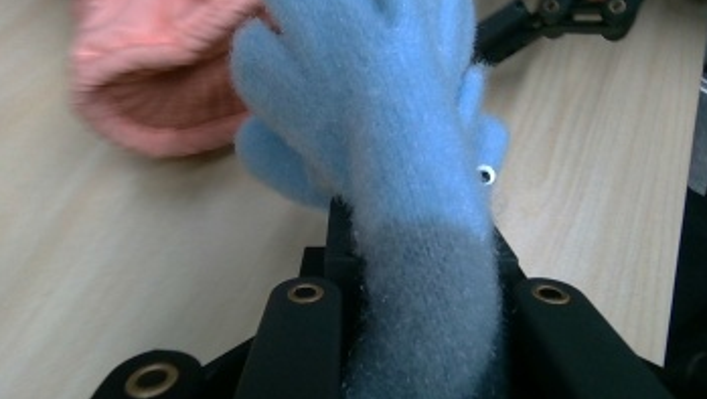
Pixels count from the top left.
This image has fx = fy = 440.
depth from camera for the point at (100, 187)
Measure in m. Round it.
It's roughly 0.16 m from the lens.

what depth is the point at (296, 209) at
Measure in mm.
Approximately 167 mm.

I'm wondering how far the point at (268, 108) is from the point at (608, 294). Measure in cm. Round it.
About 16 cm apart.

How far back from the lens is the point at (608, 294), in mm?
That's 175 mm.

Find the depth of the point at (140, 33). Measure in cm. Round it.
13 cm, roughly.

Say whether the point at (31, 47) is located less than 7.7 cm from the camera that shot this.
No

